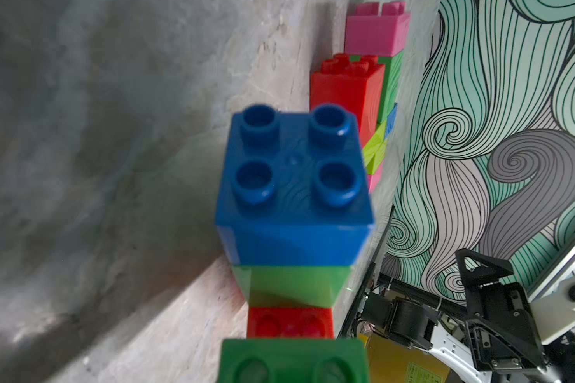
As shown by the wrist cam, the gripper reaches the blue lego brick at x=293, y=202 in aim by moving up.
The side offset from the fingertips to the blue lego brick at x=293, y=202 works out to 0.1 centimeters right.
